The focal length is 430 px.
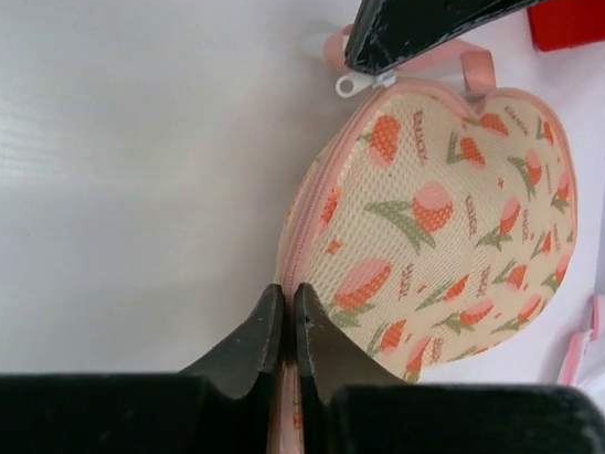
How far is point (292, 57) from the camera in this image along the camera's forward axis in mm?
220

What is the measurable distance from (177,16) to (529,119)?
198 mm

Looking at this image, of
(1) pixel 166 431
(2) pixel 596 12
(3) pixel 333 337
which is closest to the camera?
(1) pixel 166 431

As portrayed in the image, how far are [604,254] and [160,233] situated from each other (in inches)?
20.82

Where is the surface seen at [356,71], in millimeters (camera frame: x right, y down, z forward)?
(20, -57, 160)

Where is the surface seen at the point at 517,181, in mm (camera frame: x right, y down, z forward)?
(119, -25, 240)

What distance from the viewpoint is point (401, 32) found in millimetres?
146

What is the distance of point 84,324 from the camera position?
16.8cm

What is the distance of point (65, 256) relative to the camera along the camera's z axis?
0.533 feet

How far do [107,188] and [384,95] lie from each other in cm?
11.4

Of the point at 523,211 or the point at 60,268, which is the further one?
the point at 523,211

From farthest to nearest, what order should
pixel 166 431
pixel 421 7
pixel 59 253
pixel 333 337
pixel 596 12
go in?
pixel 596 12 > pixel 59 253 > pixel 421 7 > pixel 333 337 > pixel 166 431

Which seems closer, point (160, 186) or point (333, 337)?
point (333, 337)

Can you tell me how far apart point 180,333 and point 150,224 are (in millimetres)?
50

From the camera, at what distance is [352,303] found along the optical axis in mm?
180

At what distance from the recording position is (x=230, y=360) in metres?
0.09

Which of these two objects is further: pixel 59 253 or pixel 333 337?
pixel 59 253

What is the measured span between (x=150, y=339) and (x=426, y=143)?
147 millimetres

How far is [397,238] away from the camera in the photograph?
0.19 metres

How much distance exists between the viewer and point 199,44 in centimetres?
19.0

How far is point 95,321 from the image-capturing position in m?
0.17

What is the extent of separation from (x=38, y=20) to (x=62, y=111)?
31 millimetres

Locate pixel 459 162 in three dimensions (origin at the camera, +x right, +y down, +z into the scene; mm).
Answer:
(75, -30, 207)
